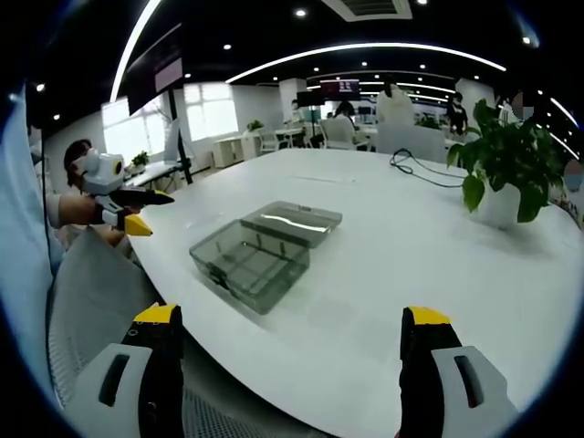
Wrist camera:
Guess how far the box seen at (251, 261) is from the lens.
The z-distance from the camera to the box seen at (251, 261) is 31.1 centimetres.
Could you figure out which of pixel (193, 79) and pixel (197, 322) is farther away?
Between pixel (193, 79) and pixel (197, 322), the greater distance from the camera belongs to pixel (193, 79).
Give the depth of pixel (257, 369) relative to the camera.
Pixel (257, 369) lies at roughly 15.6 centimetres from the camera.
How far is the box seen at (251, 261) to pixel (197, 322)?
Pixel (197, 322) lies at a distance from the box seen at (251, 261) of about 13.6 centimetres.
